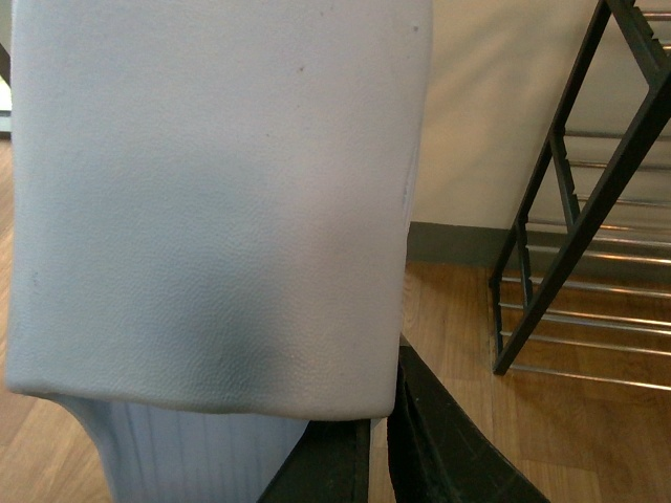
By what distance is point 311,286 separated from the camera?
64 millimetres

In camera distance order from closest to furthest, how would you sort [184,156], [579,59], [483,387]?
[184,156], [579,59], [483,387]

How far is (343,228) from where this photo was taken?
0.065 m

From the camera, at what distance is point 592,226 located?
39.3cm

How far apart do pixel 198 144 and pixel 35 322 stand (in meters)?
0.038

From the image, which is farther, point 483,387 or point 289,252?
point 483,387

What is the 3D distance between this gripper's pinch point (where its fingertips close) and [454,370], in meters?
0.571

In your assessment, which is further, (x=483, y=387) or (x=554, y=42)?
(x=483, y=387)

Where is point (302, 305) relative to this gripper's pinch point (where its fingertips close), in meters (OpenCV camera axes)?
(-0.014, -0.014, -0.038)

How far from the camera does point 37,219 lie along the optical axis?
0.211ft

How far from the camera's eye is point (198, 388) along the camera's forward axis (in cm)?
6.1

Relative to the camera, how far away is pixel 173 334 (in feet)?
0.201

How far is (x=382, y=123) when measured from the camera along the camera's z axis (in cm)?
6.7

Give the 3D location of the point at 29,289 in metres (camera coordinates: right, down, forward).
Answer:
(-0.048, 0.005, 0.065)

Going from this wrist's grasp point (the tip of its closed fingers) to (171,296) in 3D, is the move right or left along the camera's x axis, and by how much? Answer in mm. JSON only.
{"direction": "left", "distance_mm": 33}

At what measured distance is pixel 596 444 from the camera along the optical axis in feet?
1.808

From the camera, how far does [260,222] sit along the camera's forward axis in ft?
0.202

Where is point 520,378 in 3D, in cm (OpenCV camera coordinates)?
(27.3, 17.8, 61.2)

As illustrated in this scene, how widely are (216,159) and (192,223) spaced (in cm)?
1.0

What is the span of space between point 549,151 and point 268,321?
558 mm

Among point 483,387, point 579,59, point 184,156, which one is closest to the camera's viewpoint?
point 184,156

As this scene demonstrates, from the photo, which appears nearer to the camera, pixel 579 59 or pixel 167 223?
pixel 167 223

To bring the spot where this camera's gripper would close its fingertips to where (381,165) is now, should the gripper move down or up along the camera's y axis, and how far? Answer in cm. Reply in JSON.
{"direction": "up", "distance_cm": 3.6}

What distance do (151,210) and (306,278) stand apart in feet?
0.082

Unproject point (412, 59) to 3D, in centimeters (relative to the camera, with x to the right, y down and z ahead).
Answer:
(1.3, -3.3, 6.9)

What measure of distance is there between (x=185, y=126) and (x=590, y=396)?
690 mm
